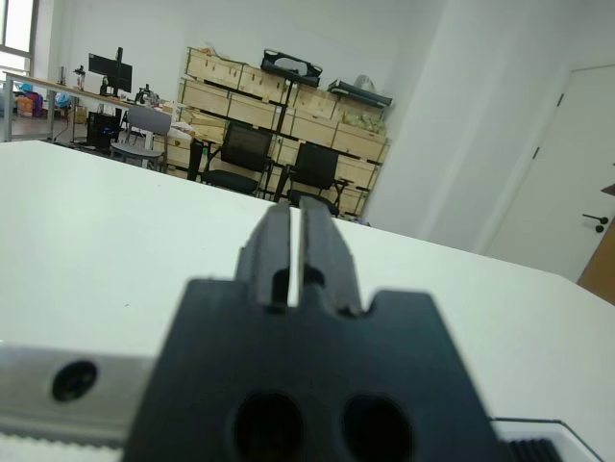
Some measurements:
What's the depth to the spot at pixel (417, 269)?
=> Somewhere near 0.51m.
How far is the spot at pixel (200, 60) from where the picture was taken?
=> Close to 2.97m.
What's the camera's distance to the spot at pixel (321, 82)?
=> Looks like 3.04m.
